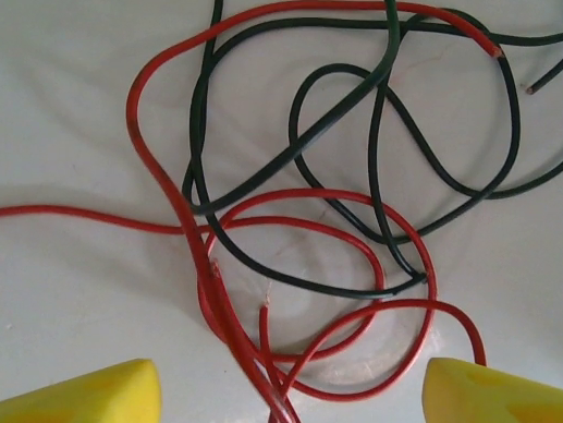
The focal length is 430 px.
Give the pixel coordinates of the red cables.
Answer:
(229, 330)

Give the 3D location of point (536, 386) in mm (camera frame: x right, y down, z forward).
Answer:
(45, 31, 74)

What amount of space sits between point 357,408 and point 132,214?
11.6 cm

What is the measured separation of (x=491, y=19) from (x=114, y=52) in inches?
5.82

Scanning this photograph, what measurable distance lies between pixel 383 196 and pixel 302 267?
0.042 metres

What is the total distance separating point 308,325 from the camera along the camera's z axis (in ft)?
0.542

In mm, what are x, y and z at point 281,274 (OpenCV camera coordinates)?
(0, 24, 161)

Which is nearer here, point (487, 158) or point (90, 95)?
point (90, 95)

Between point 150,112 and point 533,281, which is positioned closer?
point 150,112

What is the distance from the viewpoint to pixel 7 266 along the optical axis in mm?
151

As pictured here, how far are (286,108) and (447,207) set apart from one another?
0.075m

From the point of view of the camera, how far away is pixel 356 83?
0.166m

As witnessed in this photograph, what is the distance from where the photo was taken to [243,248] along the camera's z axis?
0.530 ft

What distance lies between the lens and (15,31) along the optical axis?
15.0 centimetres

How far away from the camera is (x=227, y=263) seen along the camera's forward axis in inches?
6.33

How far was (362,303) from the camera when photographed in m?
0.168

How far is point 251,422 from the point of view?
0.534 feet
